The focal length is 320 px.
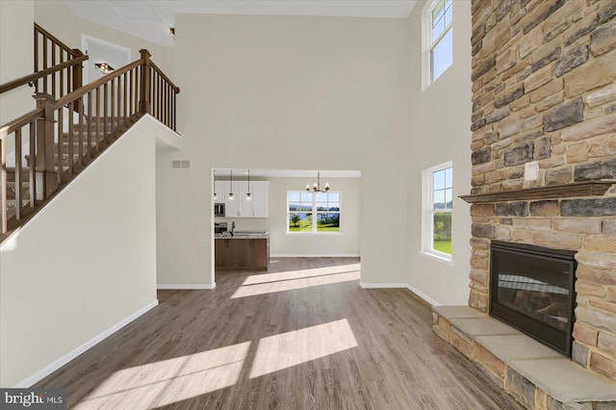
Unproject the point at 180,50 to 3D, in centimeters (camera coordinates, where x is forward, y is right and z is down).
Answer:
(575, -231, -280)

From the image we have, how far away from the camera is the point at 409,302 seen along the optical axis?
489cm

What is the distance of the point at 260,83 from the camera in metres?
5.82

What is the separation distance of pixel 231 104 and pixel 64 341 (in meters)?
4.31

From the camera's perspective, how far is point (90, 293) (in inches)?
128

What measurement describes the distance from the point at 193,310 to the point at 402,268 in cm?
369

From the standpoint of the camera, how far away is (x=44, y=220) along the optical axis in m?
2.67

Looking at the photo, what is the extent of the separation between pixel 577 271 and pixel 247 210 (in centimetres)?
837

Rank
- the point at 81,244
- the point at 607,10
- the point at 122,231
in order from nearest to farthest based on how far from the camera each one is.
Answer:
the point at 607,10
the point at 81,244
the point at 122,231

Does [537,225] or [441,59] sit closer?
[537,225]

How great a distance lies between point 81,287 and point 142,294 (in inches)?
52.5

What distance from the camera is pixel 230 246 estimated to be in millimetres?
7734

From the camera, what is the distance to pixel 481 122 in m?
3.46

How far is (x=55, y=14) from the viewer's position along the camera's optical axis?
554 centimetres

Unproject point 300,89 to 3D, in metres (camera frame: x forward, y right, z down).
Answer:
(5.83, -0.13, -2.13)

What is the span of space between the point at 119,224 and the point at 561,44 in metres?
4.65

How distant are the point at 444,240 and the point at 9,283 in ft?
16.3

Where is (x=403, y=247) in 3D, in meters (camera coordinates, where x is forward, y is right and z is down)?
(5.91, 1.79, 0.80)

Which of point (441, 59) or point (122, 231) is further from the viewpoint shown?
point (441, 59)

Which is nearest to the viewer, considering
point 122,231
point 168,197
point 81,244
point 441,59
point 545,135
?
point 545,135

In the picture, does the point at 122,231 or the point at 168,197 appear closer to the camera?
the point at 122,231

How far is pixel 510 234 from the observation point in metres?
2.98

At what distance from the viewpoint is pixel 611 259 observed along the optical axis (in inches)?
80.4
